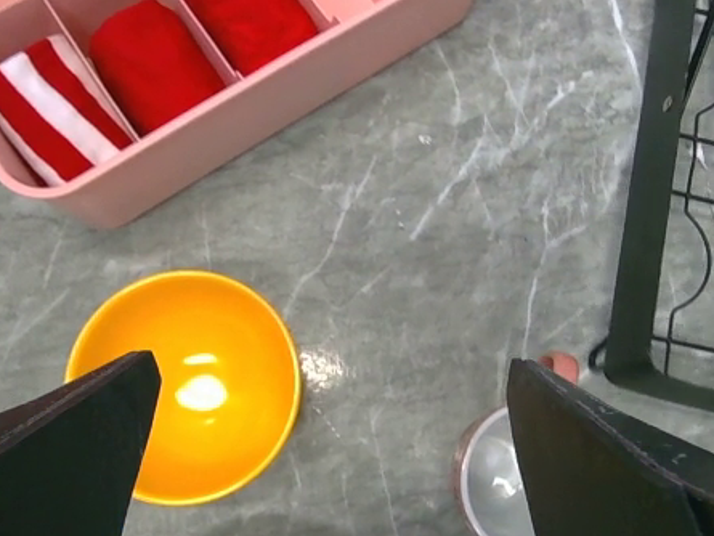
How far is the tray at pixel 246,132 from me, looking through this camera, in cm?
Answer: roughly 35.9 centimeters
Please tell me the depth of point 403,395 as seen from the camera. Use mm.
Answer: roughly 357 millimeters
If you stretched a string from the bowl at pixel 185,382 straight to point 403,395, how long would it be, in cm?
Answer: roughly 12.2 centimeters
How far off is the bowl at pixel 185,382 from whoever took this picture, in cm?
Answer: roughly 33.5 centimeters
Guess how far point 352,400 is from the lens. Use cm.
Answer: roughly 35.5 centimeters
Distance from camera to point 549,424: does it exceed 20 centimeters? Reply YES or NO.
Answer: NO
